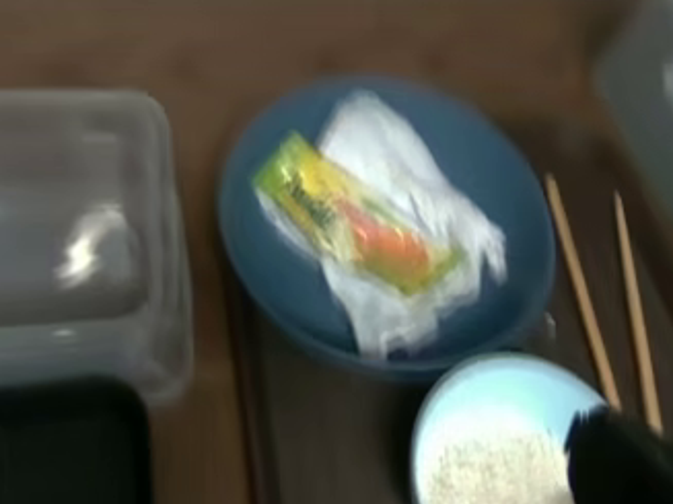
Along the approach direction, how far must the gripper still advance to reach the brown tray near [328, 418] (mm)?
Approximately 211 millimeters.
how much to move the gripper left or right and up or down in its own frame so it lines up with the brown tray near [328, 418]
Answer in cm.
Go 2.4 centimeters to the right and 19.8 centimeters down.
